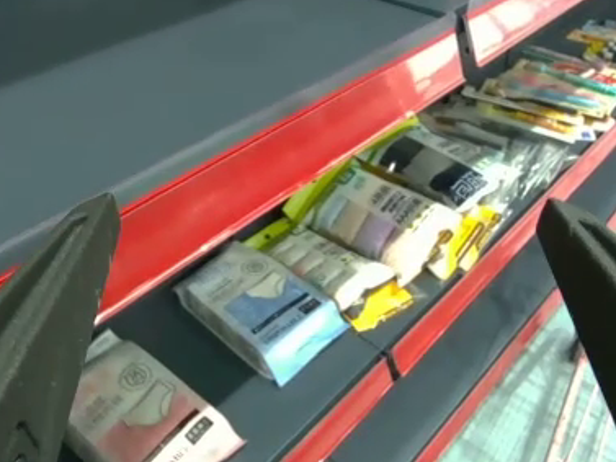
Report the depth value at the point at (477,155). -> ~0.826 m
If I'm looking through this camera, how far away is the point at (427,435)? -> ~1.007 m
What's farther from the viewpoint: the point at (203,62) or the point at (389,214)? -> The point at (389,214)
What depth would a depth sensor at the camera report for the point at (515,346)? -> ~1.174 m
